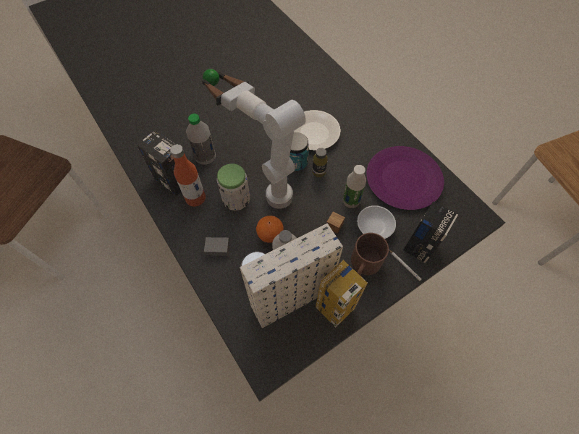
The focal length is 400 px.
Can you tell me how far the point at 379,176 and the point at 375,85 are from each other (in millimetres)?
1598

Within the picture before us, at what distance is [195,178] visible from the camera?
1.086 metres

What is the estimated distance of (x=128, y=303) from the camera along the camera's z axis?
192.8 centimetres

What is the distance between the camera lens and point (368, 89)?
2.606 meters

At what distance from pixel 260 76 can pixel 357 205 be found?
0.620 meters

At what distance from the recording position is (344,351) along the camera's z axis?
1.823 meters

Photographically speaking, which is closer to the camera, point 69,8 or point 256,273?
point 256,273

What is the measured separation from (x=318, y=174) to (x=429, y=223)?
38.7 centimetres

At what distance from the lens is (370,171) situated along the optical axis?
1.228m

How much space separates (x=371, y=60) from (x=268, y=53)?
4.792 ft

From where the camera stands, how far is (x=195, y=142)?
1162 mm

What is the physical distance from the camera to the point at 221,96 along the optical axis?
3.394 ft

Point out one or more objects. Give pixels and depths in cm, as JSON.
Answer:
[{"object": "jar", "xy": [299, 151], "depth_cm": 116.3}, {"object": "plate", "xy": [320, 129], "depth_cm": 132.0}, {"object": "bottle", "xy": [354, 186], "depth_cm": 108.6}, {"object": "box", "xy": [430, 231], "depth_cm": 97.5}]

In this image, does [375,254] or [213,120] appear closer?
[375,254]

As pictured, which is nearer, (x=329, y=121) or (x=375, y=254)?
(x=375, y=254)

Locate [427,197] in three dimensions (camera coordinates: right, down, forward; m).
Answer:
(0.406, -0.057, 1.186)

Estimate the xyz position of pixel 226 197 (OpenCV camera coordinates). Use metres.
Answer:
(-0.173, -0.055, 1.112)

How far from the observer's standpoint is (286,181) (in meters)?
1.103
